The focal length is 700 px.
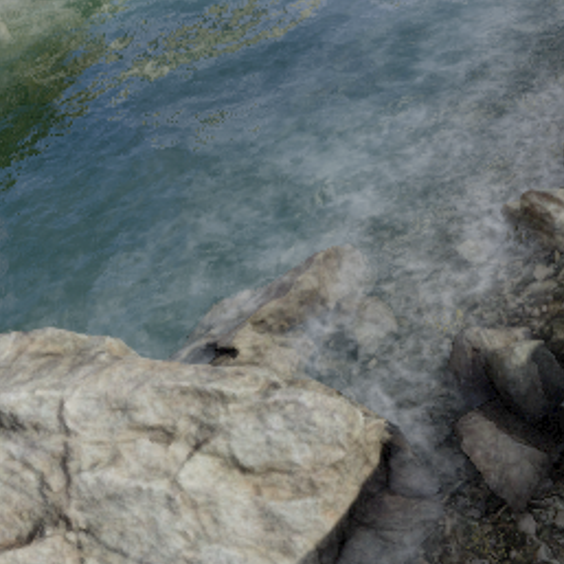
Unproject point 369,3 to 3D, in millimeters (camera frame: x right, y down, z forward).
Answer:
(2156, -7457, 19668)

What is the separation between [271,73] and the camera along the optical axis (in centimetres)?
1866

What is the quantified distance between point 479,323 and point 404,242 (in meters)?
2.52

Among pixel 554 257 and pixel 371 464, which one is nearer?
pixel 371 464

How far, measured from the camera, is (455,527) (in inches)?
326

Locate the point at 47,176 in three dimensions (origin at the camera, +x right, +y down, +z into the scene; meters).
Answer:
(-6.13, -2.75, 17.43)

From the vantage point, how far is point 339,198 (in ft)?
47.0

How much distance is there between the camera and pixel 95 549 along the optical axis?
26.0ft

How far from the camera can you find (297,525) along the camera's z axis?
781 centimetres

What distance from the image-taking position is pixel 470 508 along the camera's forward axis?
27.4ft

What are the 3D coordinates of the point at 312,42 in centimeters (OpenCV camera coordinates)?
(65, -632, 1911)

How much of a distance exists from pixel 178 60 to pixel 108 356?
13.4 meters

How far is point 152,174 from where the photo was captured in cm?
1686

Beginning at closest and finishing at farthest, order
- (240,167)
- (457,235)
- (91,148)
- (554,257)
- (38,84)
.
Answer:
(554,257), (457,235), (240,167), (91,148), (38,84)

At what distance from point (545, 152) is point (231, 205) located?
600cm

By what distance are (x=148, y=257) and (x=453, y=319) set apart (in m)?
6.76

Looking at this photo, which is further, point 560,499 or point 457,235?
point 457,235

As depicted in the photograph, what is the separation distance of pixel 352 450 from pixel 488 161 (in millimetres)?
7055

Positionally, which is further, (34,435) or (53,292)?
(53,292)

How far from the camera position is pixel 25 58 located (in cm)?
2107

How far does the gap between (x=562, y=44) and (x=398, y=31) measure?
4487 mm

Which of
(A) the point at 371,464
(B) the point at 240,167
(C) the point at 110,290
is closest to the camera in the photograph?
(A) the point at 371,464

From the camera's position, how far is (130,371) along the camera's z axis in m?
8.22
